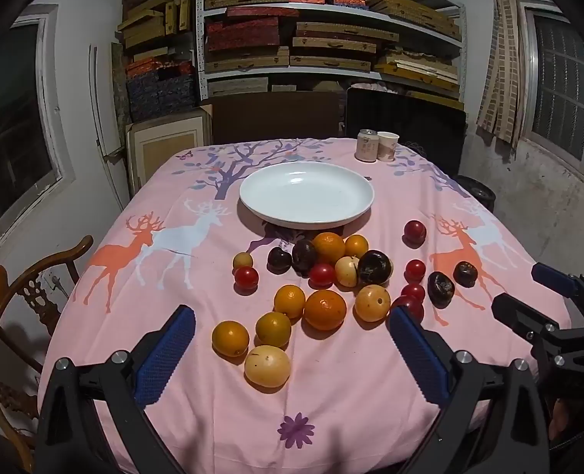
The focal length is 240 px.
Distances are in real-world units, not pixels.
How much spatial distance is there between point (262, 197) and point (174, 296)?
0.853 feet

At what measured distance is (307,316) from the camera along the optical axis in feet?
0.79

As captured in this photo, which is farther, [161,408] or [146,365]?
[161,408]

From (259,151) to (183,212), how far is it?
1.291 ft

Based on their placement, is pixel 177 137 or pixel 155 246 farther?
pixel 177 137

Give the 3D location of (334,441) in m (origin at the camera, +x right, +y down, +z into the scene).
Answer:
(0.036, 0.172, 0.141)

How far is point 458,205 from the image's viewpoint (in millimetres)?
460

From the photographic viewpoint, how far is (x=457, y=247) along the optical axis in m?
0.35

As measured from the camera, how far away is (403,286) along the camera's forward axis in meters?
0.29

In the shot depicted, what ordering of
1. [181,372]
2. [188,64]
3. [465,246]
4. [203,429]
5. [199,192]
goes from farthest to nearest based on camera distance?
[188,64] > [199,192] > [465,246] > [181,372] > [203,429]

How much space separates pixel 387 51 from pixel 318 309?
6.106ft

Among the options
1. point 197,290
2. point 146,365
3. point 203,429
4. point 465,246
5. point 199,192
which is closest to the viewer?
point 146,365

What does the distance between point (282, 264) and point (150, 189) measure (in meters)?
0.43

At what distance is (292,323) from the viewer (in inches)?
10.00

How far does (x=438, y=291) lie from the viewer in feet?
0.85

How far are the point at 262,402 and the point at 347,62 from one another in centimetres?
168.1

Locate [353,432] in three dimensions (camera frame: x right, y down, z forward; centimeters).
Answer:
(5.3, 16.8, 14.7)

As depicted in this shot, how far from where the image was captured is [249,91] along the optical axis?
132.0cm

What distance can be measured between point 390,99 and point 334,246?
1.44 metres

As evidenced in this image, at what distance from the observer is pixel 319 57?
1176mm

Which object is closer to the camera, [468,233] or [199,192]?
[468,233]

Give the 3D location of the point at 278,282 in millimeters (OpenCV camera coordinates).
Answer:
(-17, 59, 305)

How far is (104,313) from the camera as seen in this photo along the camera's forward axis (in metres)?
0.23
